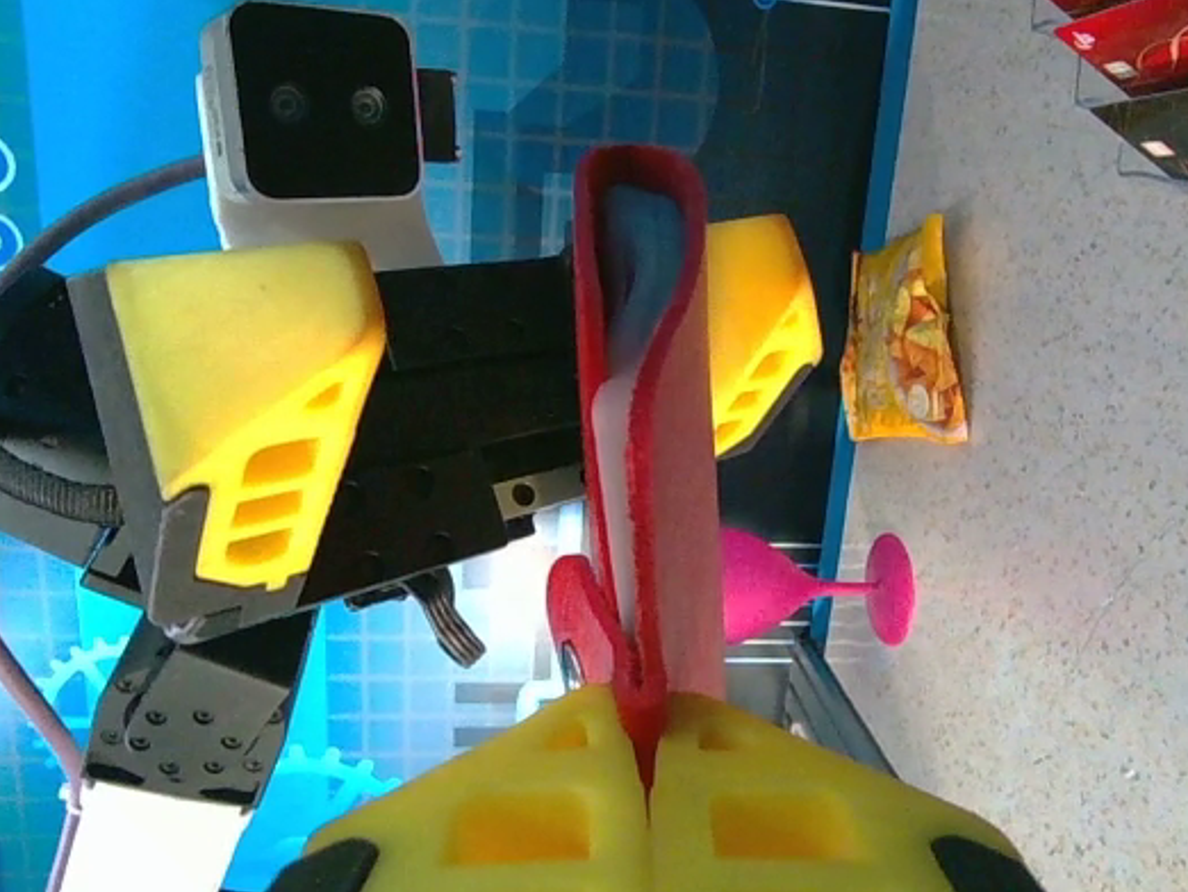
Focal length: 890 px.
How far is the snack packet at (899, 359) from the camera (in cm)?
56.4
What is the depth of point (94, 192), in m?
0.622
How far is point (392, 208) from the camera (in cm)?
21.2
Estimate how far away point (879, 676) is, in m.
0.610
